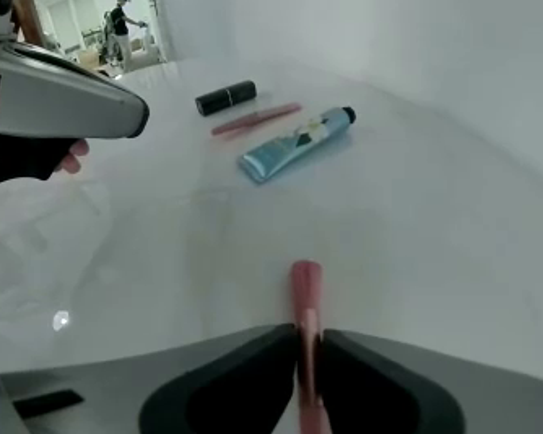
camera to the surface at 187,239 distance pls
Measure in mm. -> 162mm
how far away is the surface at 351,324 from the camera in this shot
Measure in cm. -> 11.2cm
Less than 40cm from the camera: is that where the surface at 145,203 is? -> yes
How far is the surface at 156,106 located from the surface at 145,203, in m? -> 0.213m
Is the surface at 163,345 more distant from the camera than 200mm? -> no
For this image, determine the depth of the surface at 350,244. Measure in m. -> 0.141m
